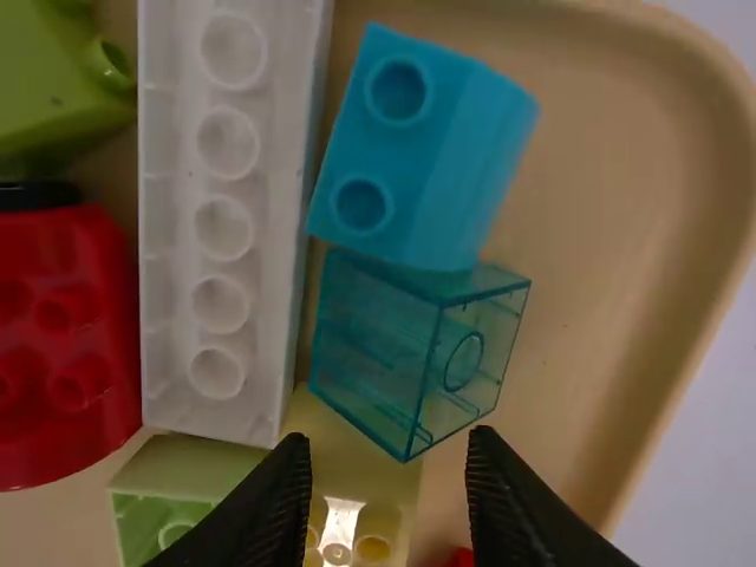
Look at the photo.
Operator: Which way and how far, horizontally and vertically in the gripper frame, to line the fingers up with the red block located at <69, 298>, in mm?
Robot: left: 63 and up: 32
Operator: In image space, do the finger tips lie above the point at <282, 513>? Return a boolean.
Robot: True
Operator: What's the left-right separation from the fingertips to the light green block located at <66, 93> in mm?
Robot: left: 56
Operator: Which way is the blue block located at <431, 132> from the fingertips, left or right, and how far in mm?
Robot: right: 6
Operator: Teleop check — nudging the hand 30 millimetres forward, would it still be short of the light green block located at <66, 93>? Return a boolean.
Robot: False
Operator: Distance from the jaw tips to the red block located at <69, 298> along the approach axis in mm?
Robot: 9
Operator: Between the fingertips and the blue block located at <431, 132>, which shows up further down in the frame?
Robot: The fingertips
